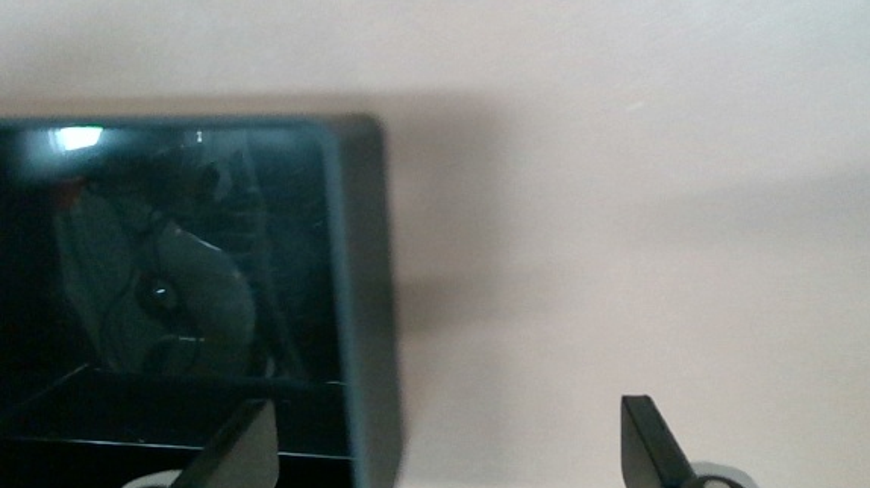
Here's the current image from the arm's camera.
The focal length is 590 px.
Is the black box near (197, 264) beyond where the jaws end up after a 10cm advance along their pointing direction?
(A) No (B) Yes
B
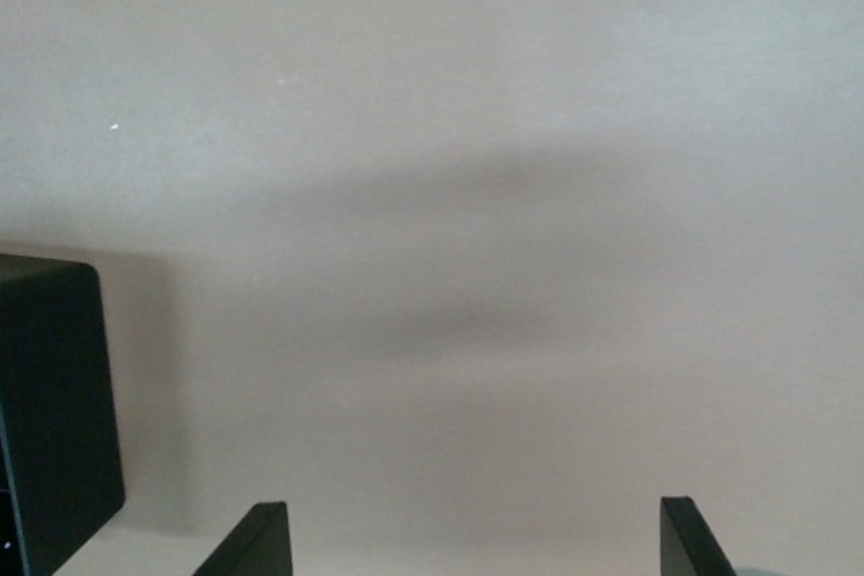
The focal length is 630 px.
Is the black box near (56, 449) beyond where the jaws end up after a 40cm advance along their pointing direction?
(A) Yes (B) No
B
